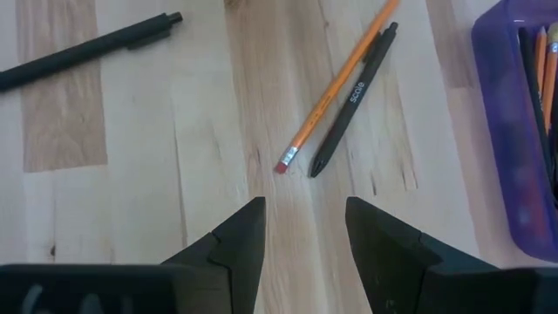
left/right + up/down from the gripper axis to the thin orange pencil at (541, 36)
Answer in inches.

8.9 in to the right; 2.8 in up

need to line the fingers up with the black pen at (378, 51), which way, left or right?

Right

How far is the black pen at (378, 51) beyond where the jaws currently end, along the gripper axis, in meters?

Approx. 0.143 m

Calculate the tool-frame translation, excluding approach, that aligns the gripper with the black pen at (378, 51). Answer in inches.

2.6 in to the right; 2.3 in up

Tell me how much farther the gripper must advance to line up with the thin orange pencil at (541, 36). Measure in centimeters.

Approx. 18.5 cm

